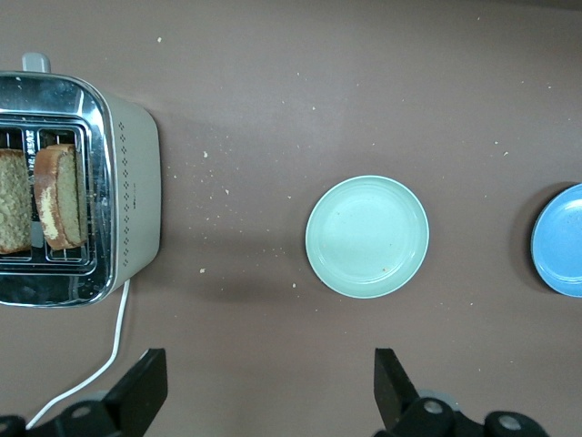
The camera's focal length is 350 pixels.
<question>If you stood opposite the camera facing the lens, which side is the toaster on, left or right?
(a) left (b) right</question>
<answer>b</answer>
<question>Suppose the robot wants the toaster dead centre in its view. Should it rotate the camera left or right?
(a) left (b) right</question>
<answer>a</answer>
